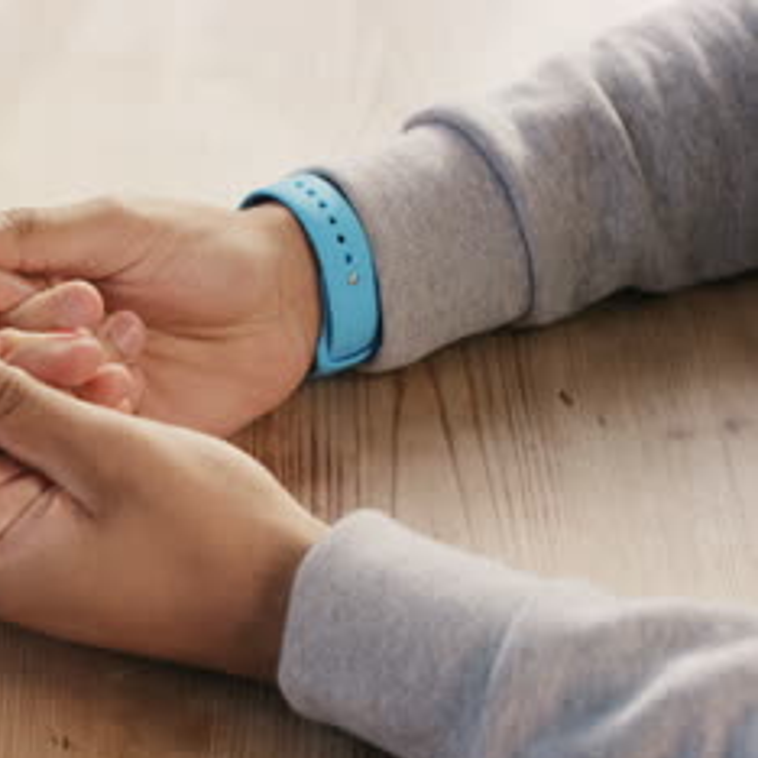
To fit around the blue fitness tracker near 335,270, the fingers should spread 19 millimeters.
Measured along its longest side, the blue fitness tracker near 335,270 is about 75 millimeters.
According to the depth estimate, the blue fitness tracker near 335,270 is 1137 millimeters from the camera.
